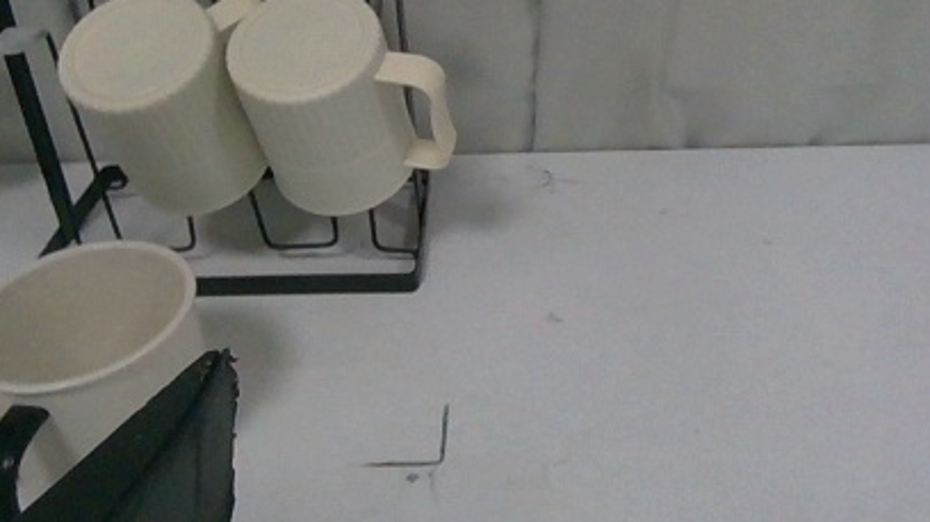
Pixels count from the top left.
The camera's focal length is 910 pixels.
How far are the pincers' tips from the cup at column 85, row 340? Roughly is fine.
My estimate: 38 cm.
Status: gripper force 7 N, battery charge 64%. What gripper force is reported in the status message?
7 N
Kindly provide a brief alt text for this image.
Pale mugs and a black wire rack
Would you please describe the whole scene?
Two cream-coloured mugs rest upside down on a black wire rack at the upper left, and another pale mug stands upright at the lower left near a dark gripper part. The right side of the white surface is mostly empty, apart from a few small marks and a dark L-shaped line. A plain grey backdrop is visible behind the surface.
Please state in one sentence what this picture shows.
The picture shows two pale mugs tilted upside down on a black wire rack and a third pale mug standing upright on a white surface, beside a dark gripper part.
